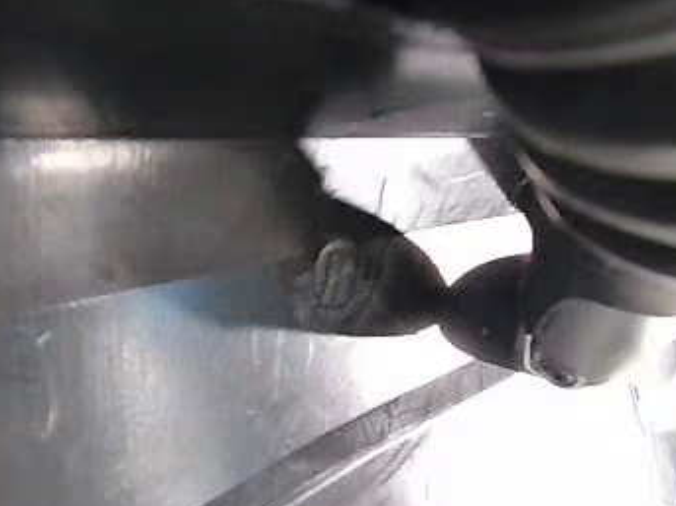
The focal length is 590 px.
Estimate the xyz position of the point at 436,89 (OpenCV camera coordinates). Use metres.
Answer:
(0.013, -0.022, 0.086)

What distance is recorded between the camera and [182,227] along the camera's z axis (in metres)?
0.088

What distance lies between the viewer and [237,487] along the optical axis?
95mm

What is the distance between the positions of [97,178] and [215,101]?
0.065ft

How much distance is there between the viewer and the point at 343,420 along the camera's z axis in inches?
4.20

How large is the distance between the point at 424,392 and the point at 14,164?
0.083m

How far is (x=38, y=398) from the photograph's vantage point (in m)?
0.076

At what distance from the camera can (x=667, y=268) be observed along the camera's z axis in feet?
0.223

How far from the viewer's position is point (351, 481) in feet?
0.354

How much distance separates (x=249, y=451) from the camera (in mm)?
96

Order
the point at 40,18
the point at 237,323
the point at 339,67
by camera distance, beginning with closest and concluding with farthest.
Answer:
the point at 40,18, the point at 339,67, the point at 237,323

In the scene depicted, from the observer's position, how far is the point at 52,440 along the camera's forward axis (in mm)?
77

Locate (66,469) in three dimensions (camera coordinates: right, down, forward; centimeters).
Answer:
(-3.9, 3.1, 7.8)

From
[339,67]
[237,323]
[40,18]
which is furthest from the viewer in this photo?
[237,323]

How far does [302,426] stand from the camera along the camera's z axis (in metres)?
0.101

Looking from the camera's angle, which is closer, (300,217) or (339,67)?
(339,67)

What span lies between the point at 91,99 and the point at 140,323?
0.106 ft

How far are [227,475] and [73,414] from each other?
1.11 inches

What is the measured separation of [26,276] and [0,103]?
23 millimetres

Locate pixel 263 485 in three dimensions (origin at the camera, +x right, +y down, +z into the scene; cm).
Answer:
(-1.3, 4.0, 9.7)

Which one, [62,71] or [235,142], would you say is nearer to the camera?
[62,71]

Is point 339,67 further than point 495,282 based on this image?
No

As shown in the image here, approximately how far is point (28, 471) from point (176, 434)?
0.86 inches
